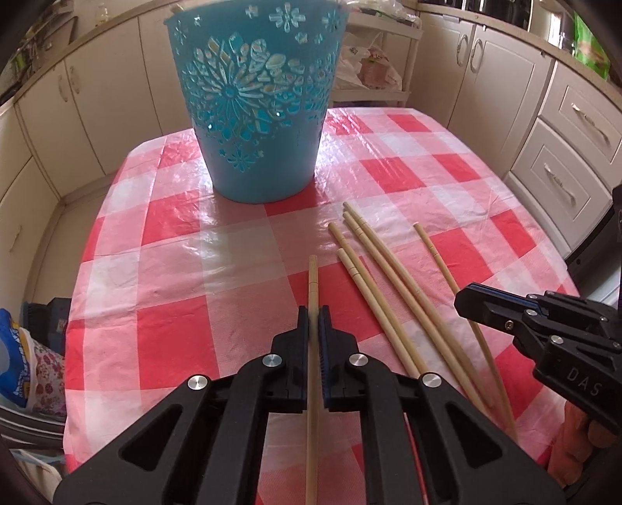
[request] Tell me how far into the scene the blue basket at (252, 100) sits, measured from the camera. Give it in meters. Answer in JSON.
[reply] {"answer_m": 0.117}
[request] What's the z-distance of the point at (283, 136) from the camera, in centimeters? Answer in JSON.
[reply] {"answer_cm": 14.6}
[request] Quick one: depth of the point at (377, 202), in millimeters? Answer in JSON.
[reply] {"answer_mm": 203}
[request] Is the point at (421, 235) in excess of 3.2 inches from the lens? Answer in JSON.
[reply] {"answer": true}
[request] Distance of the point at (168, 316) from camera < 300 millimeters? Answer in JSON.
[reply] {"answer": true}
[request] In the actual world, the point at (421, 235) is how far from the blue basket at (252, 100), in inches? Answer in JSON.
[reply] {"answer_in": 6.3}
